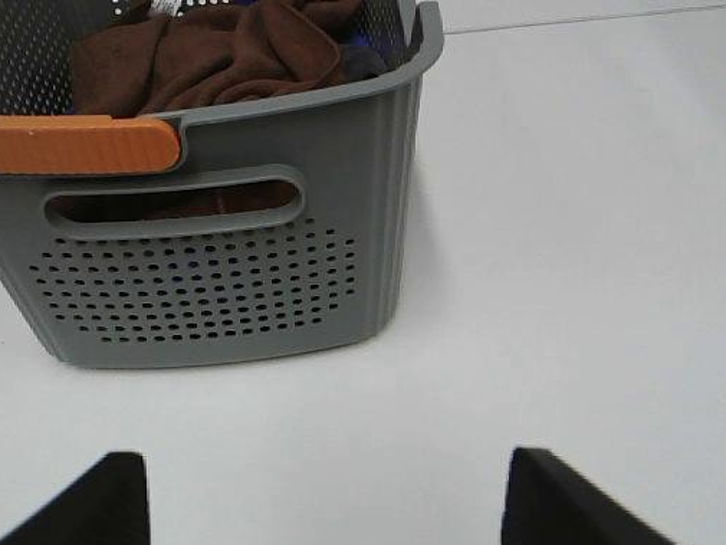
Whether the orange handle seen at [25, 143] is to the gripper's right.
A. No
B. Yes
A
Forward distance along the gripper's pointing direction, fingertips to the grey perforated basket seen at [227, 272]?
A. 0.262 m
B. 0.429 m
A
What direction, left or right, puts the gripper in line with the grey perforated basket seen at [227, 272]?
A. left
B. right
A
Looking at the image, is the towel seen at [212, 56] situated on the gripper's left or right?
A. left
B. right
A
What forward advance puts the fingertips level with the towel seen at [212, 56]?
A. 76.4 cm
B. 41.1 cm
B
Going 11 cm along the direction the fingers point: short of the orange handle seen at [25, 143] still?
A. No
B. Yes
B
